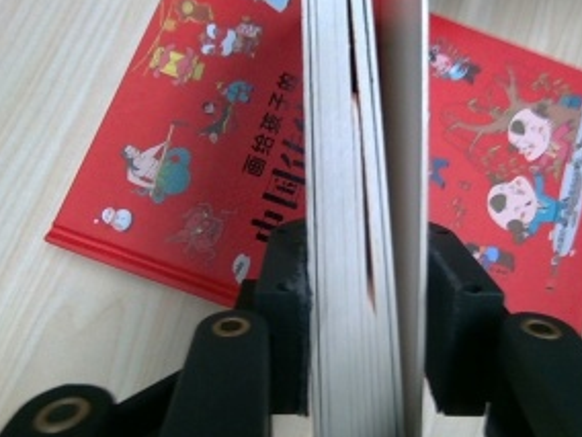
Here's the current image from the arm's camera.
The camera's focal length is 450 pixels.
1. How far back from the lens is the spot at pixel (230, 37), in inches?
8.7 in
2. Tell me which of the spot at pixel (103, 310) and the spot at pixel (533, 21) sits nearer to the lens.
The spot at pixel (103, 310)
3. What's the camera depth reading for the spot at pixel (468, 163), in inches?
8.4 in
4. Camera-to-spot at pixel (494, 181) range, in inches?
8.3 in
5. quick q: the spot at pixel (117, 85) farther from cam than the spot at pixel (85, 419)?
Yes
